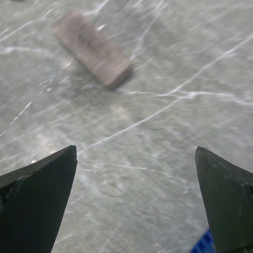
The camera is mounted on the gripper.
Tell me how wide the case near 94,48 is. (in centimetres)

6.6

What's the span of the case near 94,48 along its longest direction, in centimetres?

16.8

